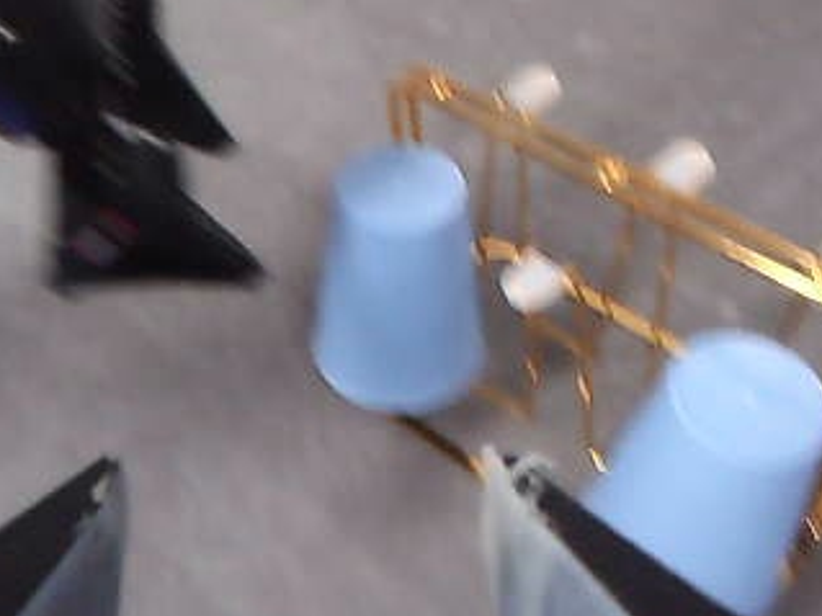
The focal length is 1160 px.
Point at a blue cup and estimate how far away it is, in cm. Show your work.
Pixel: (398, 344)
Opposite edges: (399, 148), (399, 413)
Size in pixels = 413 - 148 = 265 px
Actual size ≈ 12.3 cm
Depth = focal length * actual size / size in pixels = 1160 * 12.3 / 265 = 53.8 cm
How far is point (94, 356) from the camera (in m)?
0.64
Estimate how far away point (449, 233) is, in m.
0.48
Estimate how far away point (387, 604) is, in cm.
52.6
